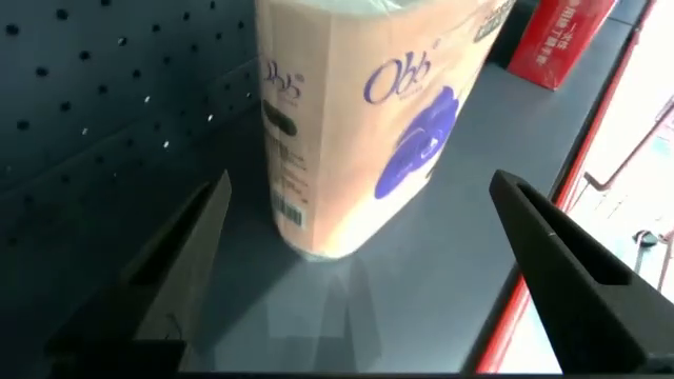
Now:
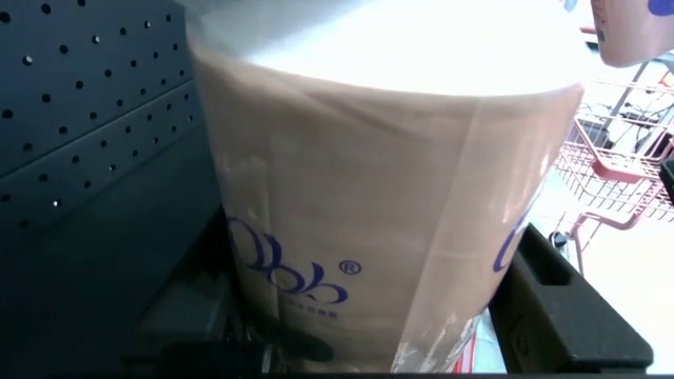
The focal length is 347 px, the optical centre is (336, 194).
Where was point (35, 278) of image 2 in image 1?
[196, 176]
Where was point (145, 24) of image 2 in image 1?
out of view
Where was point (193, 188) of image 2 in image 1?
hidden
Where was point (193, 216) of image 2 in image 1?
hidden
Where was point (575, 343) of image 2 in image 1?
on the gripper
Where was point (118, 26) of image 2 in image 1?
out of view
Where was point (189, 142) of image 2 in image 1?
hidden
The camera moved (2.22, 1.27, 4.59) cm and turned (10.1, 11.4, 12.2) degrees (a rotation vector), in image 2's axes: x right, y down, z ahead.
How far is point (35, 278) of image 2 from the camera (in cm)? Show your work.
Same point in image 1: (196, 176)
Lens distortion: small
Without the rotation = (196, 176) rotated by (-10.1, -11.4, -12.2) degrees = (111, 281)
Shift in x = 111 - 35 = 76 px
Pixels from centre = 111 - 336 = -225 px
Depth = (focal length * move right - pixels from centre * move ahead) / shift = (347 * 2.22 - (-225) * 4.59) / 76 = (770.34 - (-1032.75)) / 76 = 1803.09 / 76 = 23.7 cm
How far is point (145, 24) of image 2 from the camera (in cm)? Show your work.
Same point in image 1: out of view, so can't triangulate
Depth by eye ~ 30.4 cm
